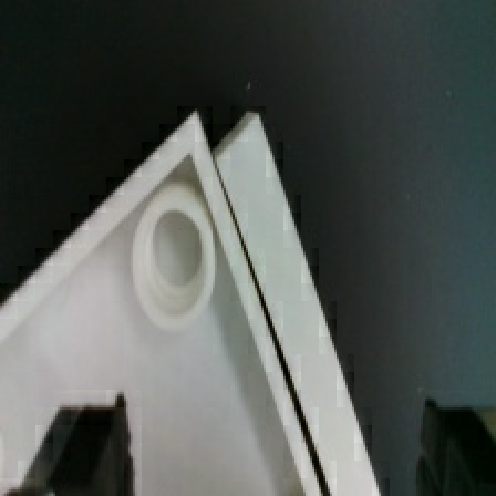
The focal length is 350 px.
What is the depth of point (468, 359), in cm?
20.4
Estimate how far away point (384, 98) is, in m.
0.18
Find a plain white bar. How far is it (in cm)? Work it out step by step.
Location: (277, 288)
Edge pixels: (270, 318), (320, 302)
Apparent size = √((320 − 270)² + (318 − 302)²) = 52 px
True size ≈ 2.3 cm
Depth = focal length × true size ÷ apparent size = 350 × 2.3 ÷ 52 = 15.5 cm
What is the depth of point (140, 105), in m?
0.16
